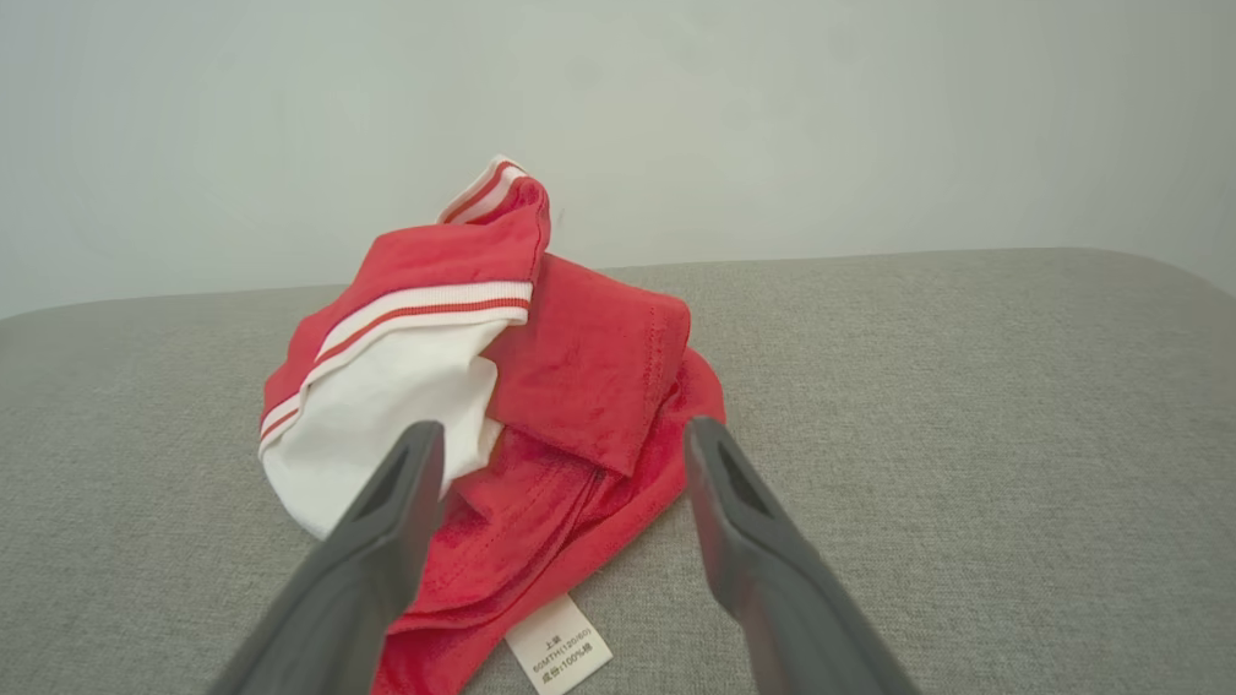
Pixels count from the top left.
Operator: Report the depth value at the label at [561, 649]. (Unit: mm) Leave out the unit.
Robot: 193
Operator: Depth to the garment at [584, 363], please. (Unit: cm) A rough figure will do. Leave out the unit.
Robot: 22
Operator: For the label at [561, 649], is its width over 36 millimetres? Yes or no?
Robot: No
